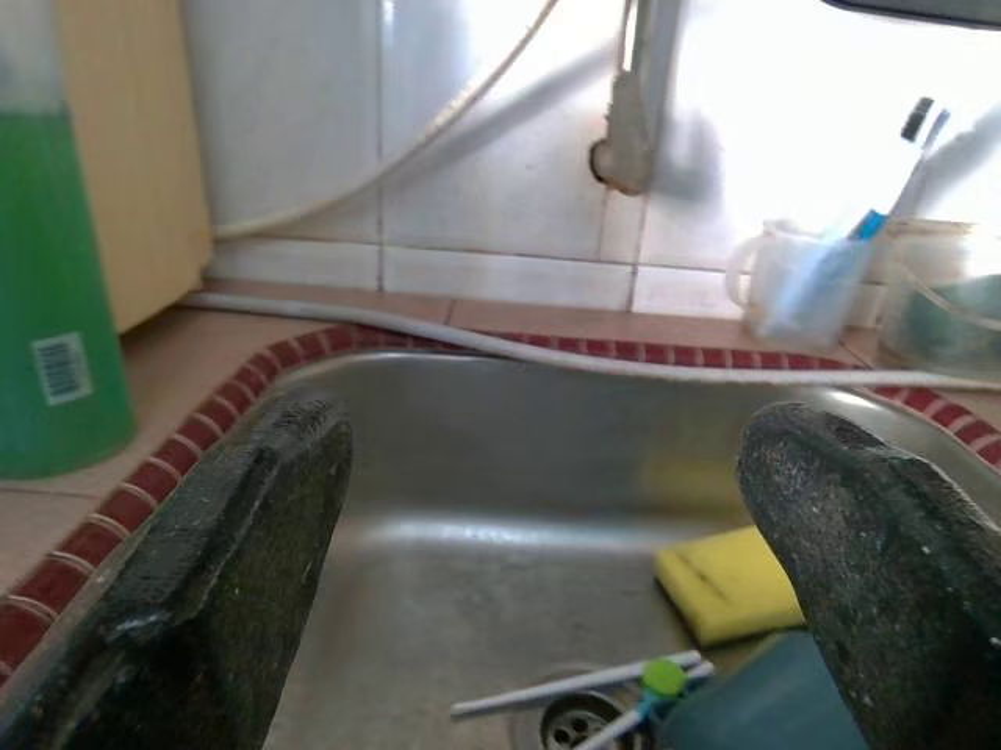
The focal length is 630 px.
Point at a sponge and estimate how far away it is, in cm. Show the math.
Pixel: (728, 585)
Endpoints: (715, 537), (740, 637)
Size in the image = √((740 − 715)² + (637 − 537)²) = 103 px
True size ≈ 6.8 cm
Depth = focal length × true size ÷ size in the image = 630 × 6.8 ÷ 103 = 41.6 cm
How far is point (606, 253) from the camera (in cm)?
46.7
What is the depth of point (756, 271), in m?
0.44
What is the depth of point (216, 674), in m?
0.06
